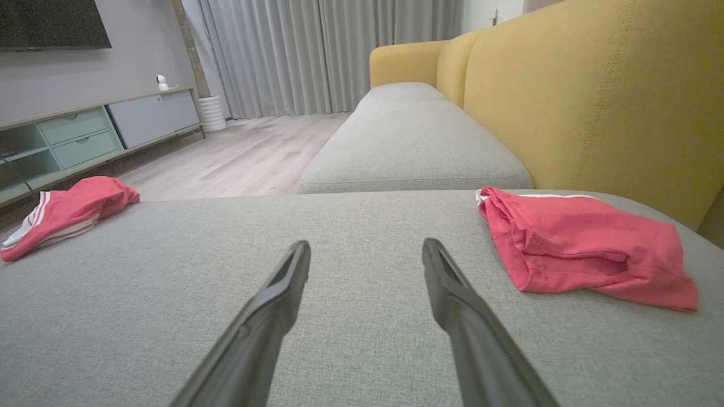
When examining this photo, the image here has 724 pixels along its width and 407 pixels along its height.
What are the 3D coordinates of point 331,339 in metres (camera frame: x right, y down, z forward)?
(-0.024, 0.090, 0.220)

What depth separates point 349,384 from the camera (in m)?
0.191

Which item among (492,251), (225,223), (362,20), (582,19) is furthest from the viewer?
(362,20)

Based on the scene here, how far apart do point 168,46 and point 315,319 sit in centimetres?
374.4

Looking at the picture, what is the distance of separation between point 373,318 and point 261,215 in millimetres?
259

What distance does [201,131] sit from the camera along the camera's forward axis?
2868 mm

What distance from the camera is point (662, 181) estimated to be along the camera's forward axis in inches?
19.04

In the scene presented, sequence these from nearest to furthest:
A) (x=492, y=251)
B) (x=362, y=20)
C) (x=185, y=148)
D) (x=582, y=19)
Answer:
(x=492, y=251)
(x=582, y=19)
(x=185, y=148)
(x=362, y=20)

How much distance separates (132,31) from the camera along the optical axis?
2.388 metres

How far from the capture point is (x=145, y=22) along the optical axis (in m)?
2.500

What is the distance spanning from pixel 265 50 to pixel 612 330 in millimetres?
4172

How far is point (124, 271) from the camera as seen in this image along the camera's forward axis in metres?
0.317

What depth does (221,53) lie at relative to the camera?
3.487m

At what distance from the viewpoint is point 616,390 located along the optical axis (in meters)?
0.172

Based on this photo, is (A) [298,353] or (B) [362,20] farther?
(B) [362,20]

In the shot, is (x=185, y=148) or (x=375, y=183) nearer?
(x=375, y=183)

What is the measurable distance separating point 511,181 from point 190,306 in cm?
61.3

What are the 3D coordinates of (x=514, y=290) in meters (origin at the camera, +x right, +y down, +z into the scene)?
(0.136, 0.057, 0.247)

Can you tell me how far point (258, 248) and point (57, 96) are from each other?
270.9cm

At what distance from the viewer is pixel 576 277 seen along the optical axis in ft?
0.777

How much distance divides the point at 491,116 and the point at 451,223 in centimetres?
79.5

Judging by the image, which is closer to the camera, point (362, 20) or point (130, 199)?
point (130, 199)

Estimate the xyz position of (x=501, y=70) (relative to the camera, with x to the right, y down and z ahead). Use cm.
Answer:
(44.7, -49.8, 87.7)
